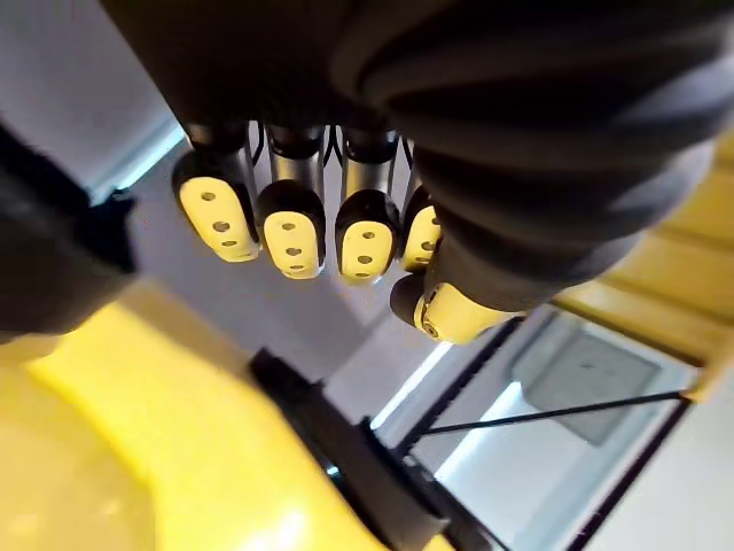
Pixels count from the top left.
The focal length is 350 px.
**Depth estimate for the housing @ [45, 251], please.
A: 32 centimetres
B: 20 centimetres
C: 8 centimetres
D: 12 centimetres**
D

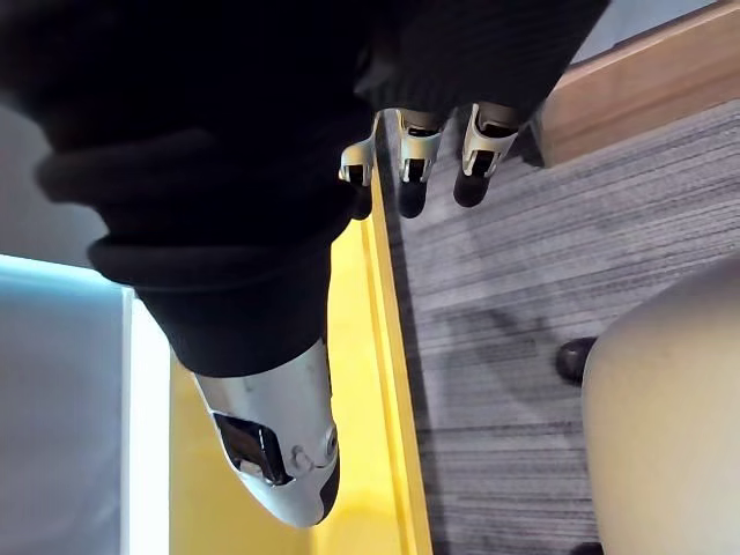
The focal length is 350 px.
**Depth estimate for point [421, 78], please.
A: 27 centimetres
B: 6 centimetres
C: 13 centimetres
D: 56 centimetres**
B

